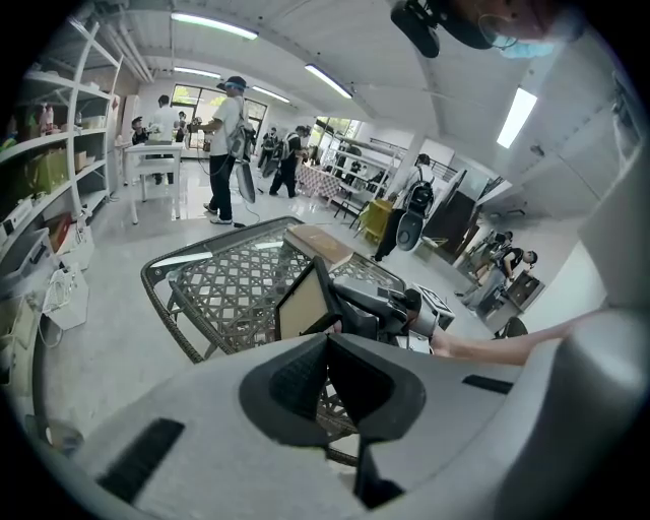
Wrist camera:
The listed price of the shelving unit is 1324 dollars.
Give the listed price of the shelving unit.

1324 dollars

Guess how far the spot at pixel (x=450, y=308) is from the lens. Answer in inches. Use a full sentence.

From where the picture was taken, the spot at pixel (x=450, y=308) is about 75.3 in away.

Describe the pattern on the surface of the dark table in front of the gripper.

It has an open, criss-cross lattice pattern.

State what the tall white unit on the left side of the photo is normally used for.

Storing items

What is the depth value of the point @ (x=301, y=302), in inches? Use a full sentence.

The range from the camera to the point @ (x=301, y=302) is 9.4 in.

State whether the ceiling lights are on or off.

On

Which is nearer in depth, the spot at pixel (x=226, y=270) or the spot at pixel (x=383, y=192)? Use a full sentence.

Checking the spot at pixel (x=226, y=270) against the spot at pixel (x=383, y=192), the one with less depth is the spot at pixel (x=226, y=270).

